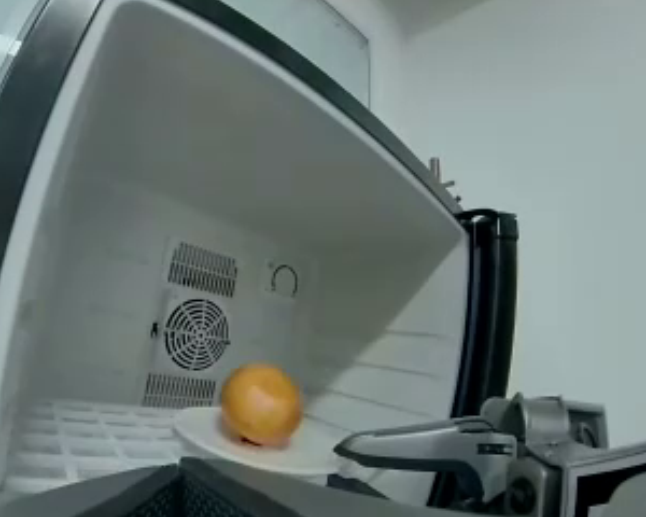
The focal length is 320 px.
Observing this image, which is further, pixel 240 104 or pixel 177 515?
pixel 240 104

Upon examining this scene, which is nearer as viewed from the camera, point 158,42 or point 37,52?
point 37,52

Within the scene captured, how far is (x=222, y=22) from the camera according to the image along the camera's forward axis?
149 millimetres

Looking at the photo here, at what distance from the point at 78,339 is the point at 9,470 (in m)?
0.183

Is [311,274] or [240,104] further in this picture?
[311,274]

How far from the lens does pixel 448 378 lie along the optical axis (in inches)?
13.04

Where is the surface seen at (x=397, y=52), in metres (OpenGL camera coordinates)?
(0.418, 0.988, -1.573)

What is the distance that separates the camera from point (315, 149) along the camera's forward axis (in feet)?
0.774

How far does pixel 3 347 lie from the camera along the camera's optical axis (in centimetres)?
6.4

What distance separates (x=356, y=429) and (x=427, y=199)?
0.258 metres

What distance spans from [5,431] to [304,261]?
41.4 cm

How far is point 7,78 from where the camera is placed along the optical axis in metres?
0.071

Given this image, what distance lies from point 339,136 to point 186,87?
10.3 centimetres

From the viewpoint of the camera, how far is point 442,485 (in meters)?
0.302

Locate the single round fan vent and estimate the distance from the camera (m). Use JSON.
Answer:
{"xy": [194, 334], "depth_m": 0.329}

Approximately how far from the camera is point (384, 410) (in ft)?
1.170

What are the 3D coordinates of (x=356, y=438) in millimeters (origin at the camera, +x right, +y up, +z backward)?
(27, -109, -194)

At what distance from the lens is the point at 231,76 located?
0.168 metres
